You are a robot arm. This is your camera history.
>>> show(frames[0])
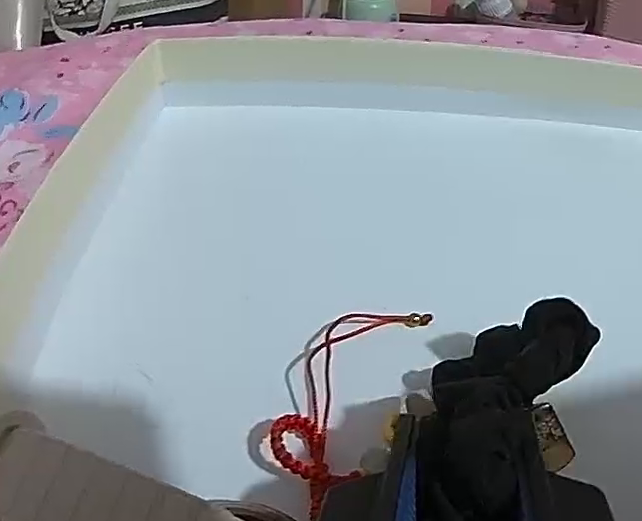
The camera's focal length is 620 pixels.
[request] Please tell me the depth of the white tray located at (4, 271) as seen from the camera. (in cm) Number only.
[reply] 15.3
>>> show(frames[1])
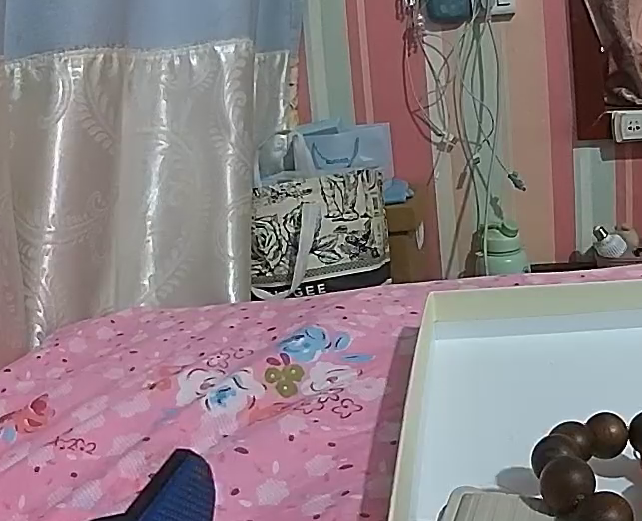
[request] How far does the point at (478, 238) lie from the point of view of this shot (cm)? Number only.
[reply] 121.7
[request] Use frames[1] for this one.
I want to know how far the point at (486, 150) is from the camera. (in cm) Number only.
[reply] 116.5
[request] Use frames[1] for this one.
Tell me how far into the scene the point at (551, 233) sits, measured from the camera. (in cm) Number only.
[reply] 118.6
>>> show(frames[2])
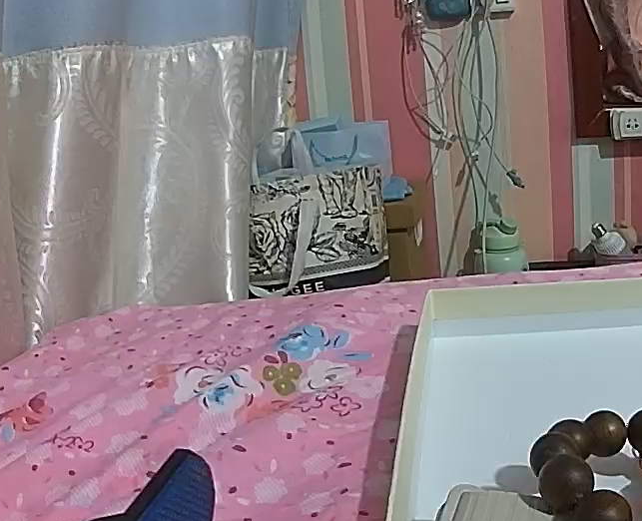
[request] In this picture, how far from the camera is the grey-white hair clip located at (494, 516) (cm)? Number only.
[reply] 18.2
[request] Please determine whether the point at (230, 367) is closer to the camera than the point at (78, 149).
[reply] yep
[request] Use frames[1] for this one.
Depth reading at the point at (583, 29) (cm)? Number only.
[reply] 106.4
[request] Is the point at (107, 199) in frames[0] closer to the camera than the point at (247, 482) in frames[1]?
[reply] yep
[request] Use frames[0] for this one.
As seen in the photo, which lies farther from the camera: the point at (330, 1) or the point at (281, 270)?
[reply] point at (330, 1)
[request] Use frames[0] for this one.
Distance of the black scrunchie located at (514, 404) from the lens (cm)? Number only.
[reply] 12.4
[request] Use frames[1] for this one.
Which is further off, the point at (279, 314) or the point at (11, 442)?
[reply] point at (279, 314)
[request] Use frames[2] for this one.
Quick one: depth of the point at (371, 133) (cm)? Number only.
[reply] 117.3
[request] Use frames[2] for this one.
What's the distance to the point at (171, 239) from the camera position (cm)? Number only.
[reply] 67.5
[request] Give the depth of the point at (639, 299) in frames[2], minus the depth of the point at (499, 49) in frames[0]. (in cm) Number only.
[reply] 10.2
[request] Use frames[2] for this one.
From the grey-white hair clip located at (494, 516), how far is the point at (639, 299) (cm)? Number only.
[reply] 22.5
